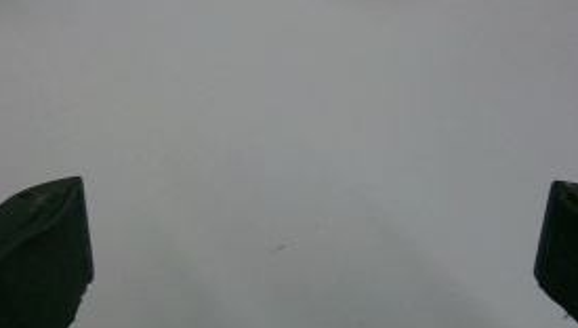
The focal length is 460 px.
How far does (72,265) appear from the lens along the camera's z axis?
7.6 centimetres

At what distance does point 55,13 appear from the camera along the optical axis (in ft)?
0.87

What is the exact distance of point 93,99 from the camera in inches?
8.83

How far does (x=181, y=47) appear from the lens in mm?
257

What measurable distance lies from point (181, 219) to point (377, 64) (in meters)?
0.15

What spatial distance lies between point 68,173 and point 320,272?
0.12 meters

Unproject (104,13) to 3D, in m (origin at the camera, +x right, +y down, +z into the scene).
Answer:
(-0.111, -0.090, 0.270)

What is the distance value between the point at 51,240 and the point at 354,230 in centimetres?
13.9

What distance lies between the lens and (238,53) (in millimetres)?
258

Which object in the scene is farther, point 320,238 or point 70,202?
point 320,238

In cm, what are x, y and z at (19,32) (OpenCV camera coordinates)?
(-15.2, -7.4, 25.1)

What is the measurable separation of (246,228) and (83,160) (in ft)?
0.26

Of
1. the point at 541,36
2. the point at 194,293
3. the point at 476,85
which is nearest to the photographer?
the point at 194,293

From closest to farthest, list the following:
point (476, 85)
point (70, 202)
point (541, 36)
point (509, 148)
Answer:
point (70, 202) < point (509, 148) < point (476, 85) < point (541, 36)

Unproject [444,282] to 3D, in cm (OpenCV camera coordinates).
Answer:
(6.1, 4.7, 18.1)

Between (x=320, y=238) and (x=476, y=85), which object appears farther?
(x=476, y=85)

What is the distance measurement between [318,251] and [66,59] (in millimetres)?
170

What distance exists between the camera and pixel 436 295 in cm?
17.7

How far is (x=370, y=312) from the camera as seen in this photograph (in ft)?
0.56

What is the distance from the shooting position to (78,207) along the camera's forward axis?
0.08 meters

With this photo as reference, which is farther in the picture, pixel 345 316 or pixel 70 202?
pixel 345 316

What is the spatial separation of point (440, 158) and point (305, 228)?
79mm

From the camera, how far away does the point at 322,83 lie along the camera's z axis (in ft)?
0.82
